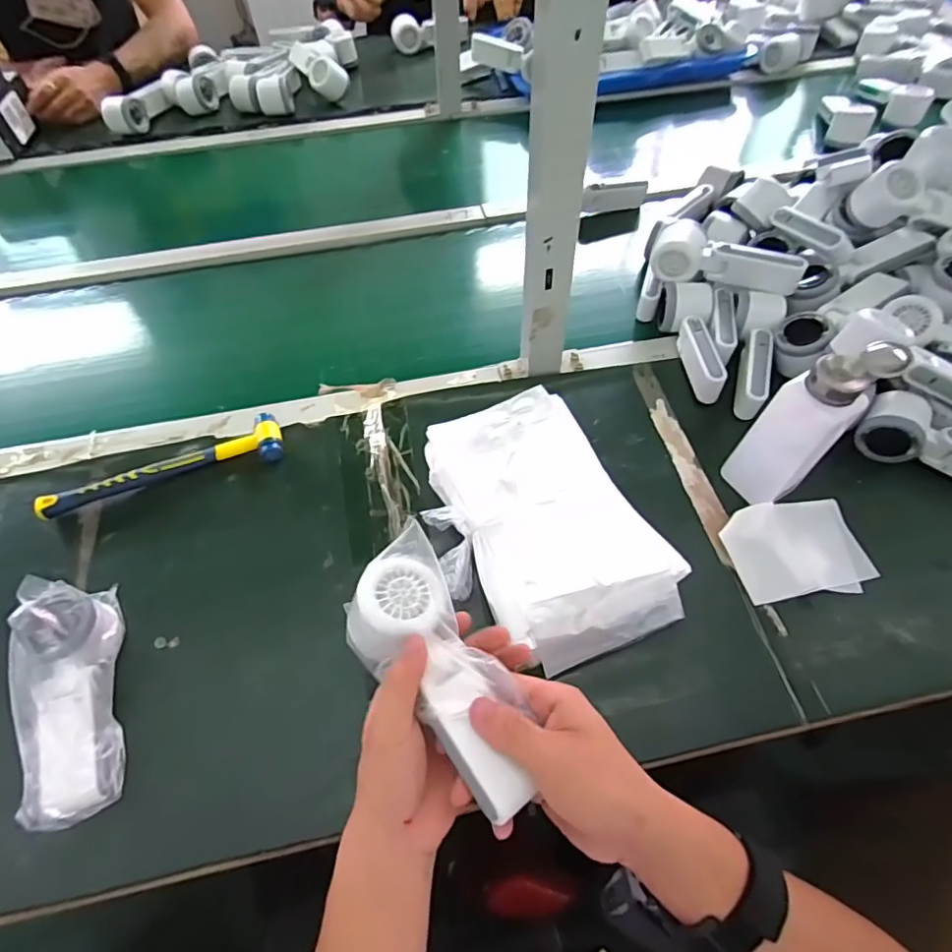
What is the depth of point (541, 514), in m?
0.472
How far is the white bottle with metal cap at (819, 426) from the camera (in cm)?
49.3
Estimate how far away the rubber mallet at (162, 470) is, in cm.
58.3
